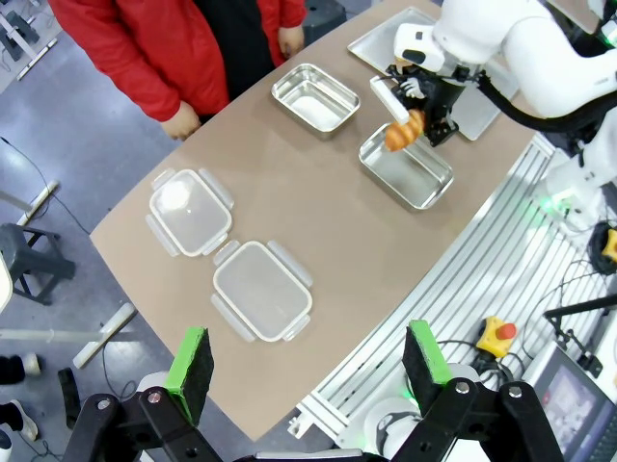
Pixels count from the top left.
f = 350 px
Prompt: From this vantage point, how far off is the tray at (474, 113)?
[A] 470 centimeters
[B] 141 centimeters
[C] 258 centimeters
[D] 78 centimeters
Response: [D] 78 centimeters

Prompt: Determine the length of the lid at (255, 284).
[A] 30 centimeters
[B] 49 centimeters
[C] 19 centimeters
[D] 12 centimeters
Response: [C] 19 centimeters

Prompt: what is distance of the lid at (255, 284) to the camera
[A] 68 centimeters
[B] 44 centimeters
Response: [A] 68 centimeters

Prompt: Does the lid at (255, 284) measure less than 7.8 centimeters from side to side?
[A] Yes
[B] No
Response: [B] No

